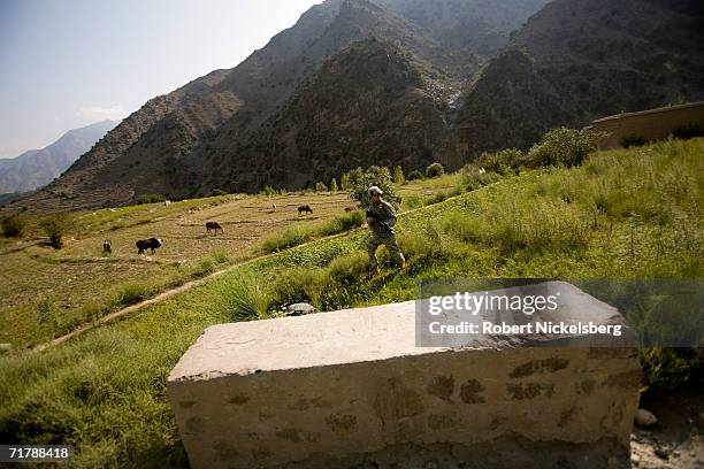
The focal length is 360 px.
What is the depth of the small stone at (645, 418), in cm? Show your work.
Edge pixels: (634, 420), (658, 420)
Physical size ~ 20.2 cm
Size in the image = 658 - 634 = 24 px
Distance from the camera = focal length * physical size / size in the image = 360 * 20.2 / 24 = 303.0 cm
